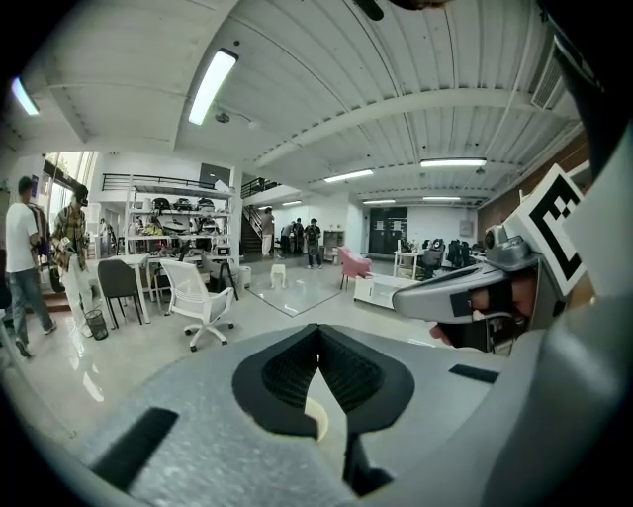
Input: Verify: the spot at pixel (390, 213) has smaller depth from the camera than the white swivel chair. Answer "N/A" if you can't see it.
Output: nope
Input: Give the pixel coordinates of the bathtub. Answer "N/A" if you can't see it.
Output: N/A
